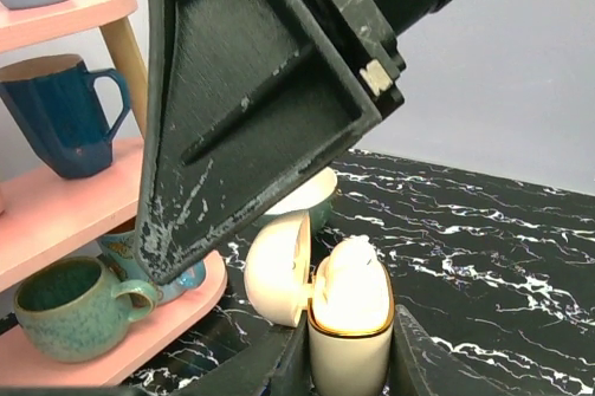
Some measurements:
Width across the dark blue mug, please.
roughly 11.2 cm

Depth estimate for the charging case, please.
roughly 11.5 cm

